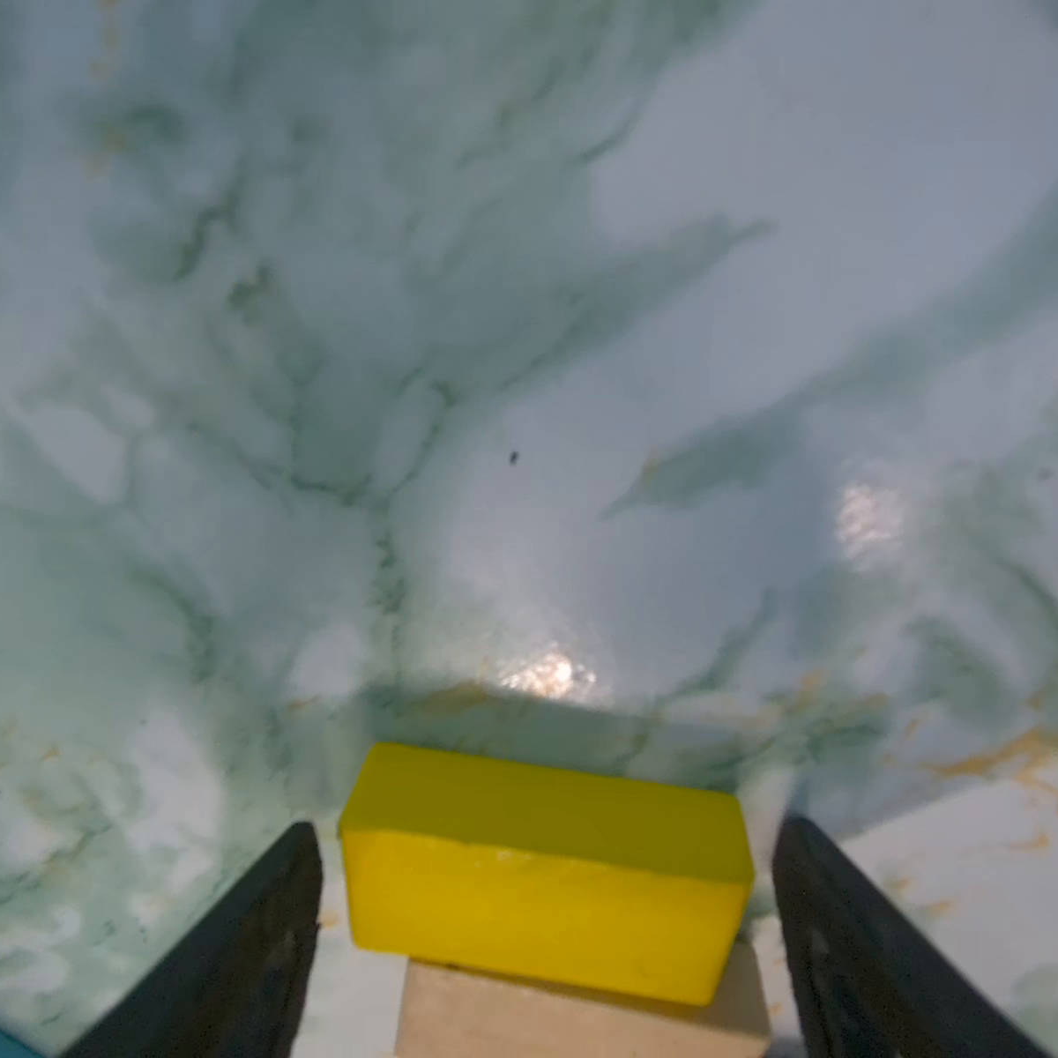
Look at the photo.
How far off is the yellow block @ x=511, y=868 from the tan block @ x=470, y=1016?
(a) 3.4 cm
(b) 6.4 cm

(a)

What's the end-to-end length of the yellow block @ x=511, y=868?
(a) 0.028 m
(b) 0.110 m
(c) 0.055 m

(c)

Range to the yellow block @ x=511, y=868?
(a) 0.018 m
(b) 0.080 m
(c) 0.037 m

(b)

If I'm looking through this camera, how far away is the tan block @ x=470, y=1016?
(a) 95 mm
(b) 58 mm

(a)

